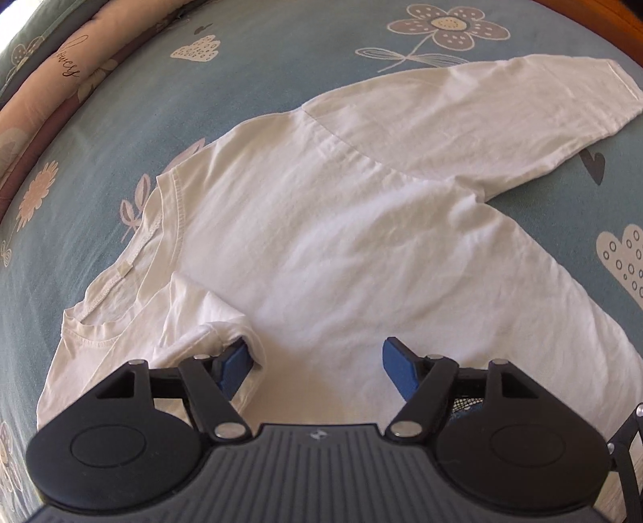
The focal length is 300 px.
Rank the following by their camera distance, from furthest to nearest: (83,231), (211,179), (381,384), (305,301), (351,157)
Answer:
(83,231) > (211,179) > (351,157) > (305,301) > (381,384)

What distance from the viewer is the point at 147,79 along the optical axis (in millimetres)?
353

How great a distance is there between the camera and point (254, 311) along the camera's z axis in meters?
0.190

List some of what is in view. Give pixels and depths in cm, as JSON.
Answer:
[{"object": "blue-green flowered bed", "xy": [261, 52], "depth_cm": 29.4}]

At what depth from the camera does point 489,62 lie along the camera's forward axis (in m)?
0.217

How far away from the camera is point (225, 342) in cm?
13.9

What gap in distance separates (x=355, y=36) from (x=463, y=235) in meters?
0.284

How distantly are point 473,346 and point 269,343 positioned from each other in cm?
12.4

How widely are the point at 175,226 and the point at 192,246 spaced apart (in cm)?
2.7

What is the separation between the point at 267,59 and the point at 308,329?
1.016ft

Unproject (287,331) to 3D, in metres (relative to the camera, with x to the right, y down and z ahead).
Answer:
(-0.019, 0.036, 0.181)

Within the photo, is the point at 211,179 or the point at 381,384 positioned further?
the point at 211,179

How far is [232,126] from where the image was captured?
9.96 inches

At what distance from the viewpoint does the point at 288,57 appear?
10.96 inches

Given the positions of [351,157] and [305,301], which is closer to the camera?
[305,301]

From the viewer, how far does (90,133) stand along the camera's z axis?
13.73 inches

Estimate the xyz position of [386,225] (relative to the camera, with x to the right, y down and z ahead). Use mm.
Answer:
(42, -29, 183)

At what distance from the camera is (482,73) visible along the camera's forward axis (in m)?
0.212
